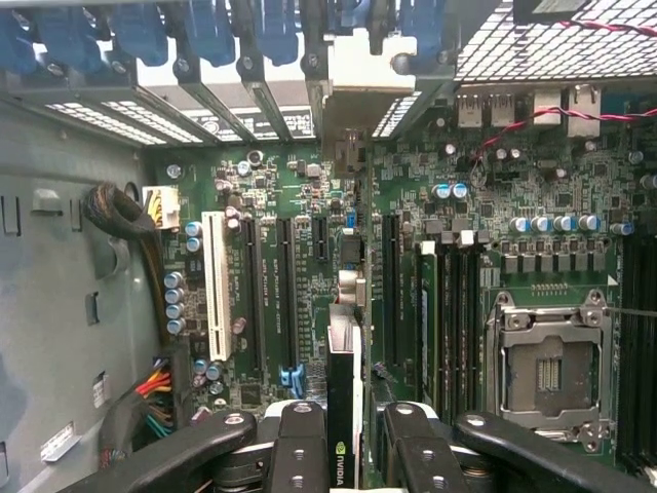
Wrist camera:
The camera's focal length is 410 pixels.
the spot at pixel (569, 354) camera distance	242 millimeters
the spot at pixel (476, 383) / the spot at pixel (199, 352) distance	168 millimeters
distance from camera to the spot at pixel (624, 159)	235 millimeters
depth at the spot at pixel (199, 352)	242 millimeters
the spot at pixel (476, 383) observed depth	243 millimeters
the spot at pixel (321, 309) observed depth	244 millimeters
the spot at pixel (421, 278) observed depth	234 millimeters
